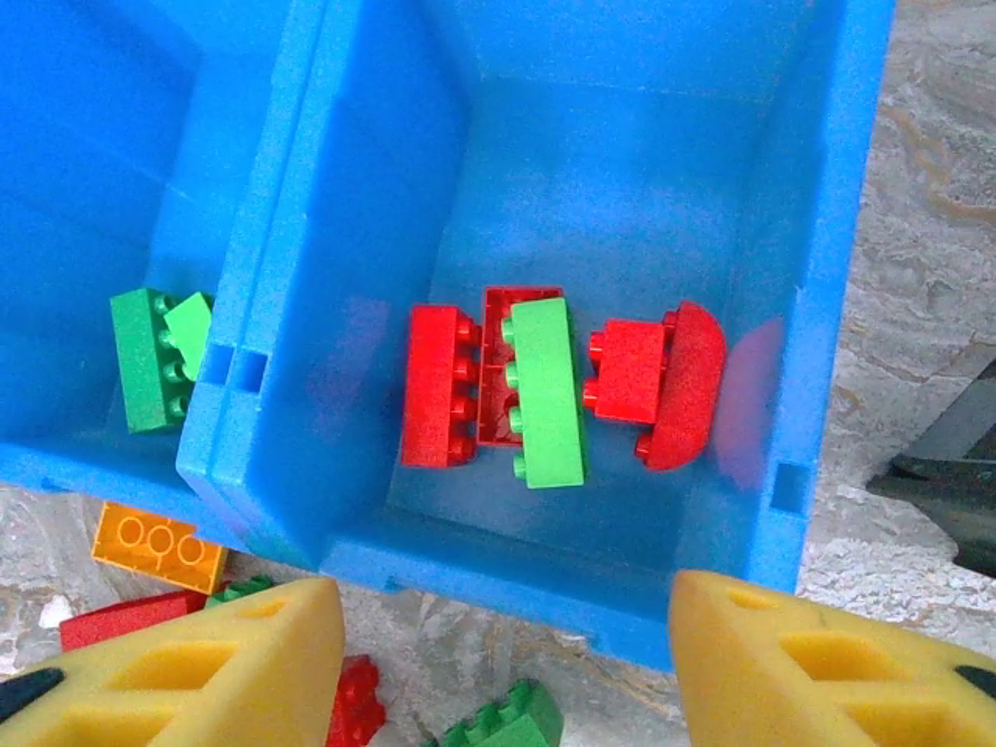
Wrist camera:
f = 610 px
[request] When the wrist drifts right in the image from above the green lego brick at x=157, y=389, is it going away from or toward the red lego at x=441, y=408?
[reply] toward
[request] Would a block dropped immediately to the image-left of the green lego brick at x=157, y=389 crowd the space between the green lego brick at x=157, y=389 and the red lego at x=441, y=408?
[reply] no
